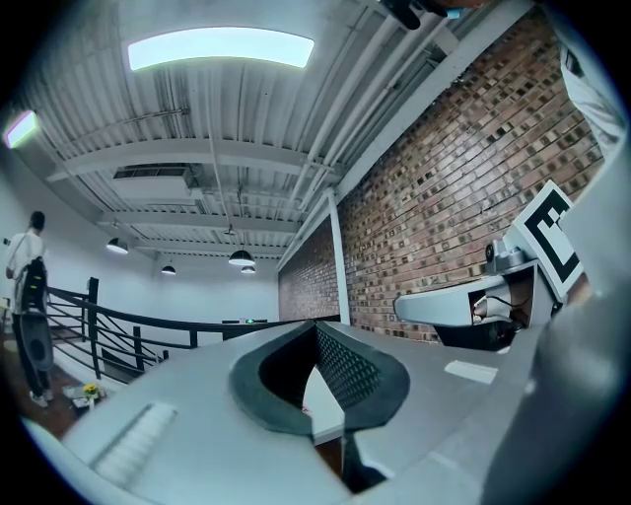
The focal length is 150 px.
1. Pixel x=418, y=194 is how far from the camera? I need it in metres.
0.88 m
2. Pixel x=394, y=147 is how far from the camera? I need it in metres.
1.04 m
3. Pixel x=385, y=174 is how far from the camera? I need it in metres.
1.16 m
